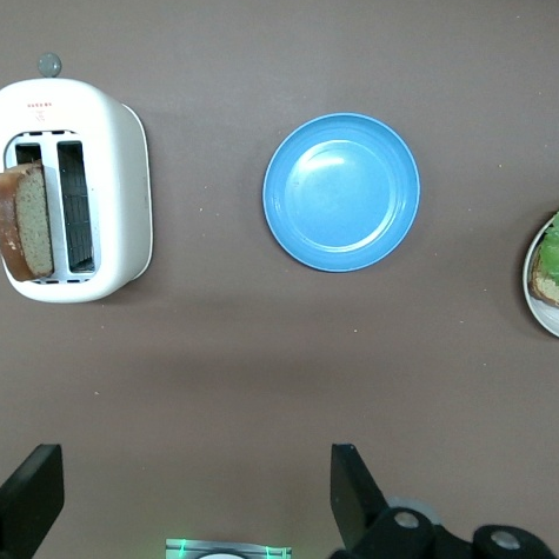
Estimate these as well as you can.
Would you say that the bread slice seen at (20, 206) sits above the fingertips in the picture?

Yep.

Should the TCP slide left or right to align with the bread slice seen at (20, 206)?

Going by the photo, left.

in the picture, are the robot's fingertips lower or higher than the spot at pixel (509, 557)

In the picture, the robot's fingertips appear higher than the spot at pixel (509, 557).

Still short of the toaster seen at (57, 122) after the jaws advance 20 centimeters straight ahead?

Yep.

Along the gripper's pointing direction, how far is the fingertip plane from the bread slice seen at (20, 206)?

The bread slice seen at (20, 206) is 24.1 centimeters ahead.

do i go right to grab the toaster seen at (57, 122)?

Nope.

